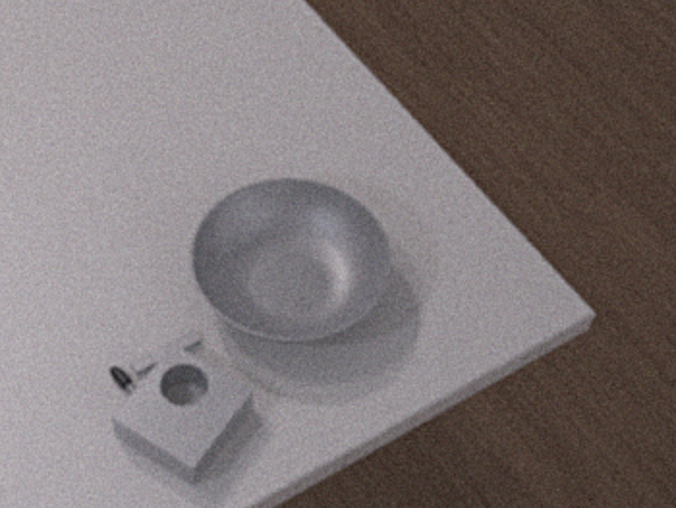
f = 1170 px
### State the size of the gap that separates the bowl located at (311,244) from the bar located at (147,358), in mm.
28 mm.

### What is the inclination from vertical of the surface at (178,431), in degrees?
90°.

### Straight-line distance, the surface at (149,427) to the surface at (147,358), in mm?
85 mm.

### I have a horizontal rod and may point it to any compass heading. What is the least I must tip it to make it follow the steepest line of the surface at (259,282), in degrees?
0°.

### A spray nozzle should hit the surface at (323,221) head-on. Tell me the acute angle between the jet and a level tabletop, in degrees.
47°.

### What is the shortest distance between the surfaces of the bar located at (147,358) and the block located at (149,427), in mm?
5 mm.

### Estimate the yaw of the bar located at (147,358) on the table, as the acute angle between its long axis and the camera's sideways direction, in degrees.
34°.

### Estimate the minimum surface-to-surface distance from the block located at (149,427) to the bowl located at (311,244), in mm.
38 mm.

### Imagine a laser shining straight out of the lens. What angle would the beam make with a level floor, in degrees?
53°.

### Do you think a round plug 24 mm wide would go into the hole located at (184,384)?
Yes.

